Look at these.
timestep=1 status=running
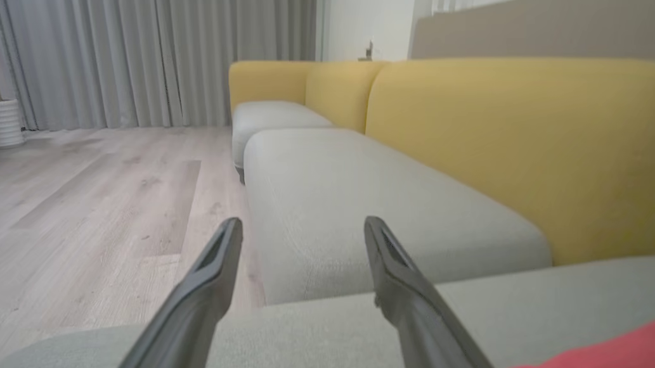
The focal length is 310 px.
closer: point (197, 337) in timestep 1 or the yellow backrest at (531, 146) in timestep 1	Point (197, 337) in timestep 1
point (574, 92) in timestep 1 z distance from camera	68cm
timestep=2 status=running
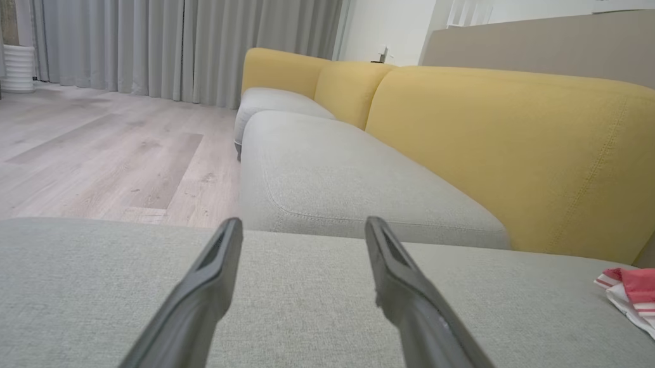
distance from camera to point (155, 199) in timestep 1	148cm
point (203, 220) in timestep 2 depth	108cm
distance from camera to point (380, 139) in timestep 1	146cm
